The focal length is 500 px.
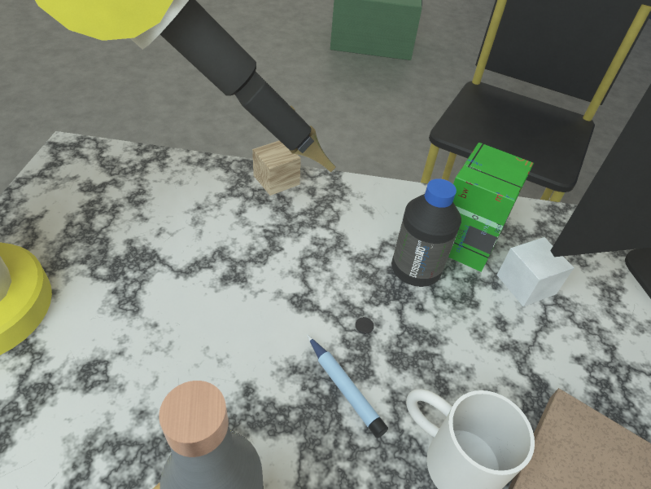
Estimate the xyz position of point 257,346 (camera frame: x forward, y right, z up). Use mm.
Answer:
(518, -70, -105)

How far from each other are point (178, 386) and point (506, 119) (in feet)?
5.178

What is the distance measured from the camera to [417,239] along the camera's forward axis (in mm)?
536

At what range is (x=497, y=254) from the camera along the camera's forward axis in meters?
0.631

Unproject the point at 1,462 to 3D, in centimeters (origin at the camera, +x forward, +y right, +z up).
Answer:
(42.5, -27.5, -18.4)

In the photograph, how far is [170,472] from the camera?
0.273m

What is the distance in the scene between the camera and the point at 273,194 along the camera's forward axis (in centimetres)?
67.5

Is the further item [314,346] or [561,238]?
[314,346]

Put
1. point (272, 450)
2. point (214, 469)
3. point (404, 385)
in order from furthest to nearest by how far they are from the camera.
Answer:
point (404, 385), point (272, 450), point (214, 469)

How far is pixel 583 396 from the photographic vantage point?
50.6cm

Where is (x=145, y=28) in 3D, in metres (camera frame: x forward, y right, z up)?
(0.385, -0.138, 0.166)

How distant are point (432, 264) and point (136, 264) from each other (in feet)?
1.109

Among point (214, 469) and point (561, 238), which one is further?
point (561, 238)

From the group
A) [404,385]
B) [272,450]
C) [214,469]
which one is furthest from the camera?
[404,385]

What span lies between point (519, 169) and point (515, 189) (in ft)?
0.120

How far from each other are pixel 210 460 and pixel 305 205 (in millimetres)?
452

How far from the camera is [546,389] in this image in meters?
0.508

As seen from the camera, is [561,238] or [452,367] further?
[452,367]

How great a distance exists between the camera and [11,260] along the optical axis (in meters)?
0.526

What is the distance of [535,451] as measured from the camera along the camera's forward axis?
0.442 m

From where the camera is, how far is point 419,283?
582 millimetres

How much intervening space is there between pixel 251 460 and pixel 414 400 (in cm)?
18.6

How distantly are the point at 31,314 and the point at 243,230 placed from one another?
0.246 meters
